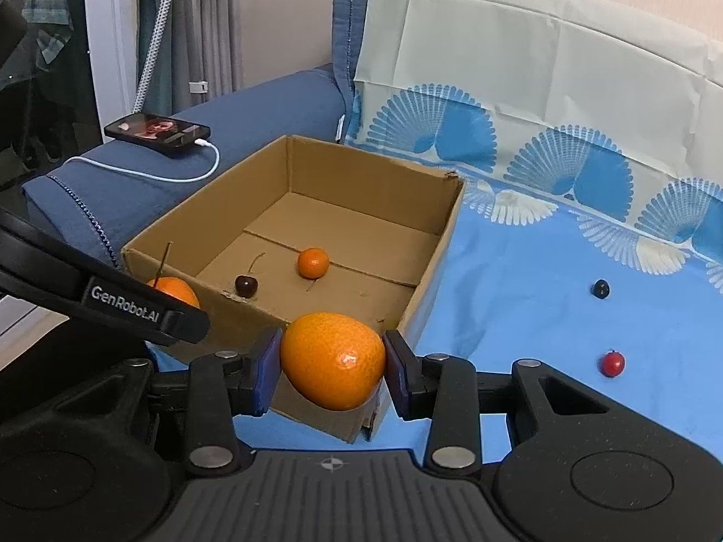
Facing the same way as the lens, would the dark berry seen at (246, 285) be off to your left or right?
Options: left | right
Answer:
left
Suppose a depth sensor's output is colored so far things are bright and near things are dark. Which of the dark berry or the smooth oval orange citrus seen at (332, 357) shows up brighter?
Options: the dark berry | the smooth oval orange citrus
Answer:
the dark berry
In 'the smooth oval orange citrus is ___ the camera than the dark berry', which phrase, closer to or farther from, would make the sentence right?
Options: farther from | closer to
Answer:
closer to
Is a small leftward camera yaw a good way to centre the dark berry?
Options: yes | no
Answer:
yes
